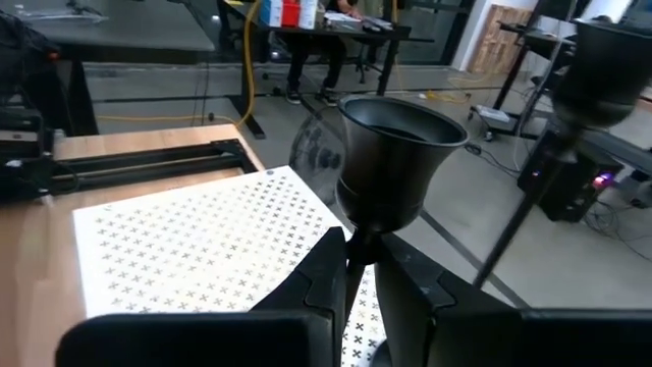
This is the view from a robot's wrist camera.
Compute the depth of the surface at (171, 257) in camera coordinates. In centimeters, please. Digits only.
28.4
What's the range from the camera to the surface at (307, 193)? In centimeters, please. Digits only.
38.6
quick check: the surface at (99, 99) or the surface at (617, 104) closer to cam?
surface at (617, 104)
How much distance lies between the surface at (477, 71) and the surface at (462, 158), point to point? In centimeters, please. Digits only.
329.3
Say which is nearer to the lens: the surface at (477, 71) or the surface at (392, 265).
surface at (392, 265)
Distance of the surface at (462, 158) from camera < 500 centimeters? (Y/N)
Y
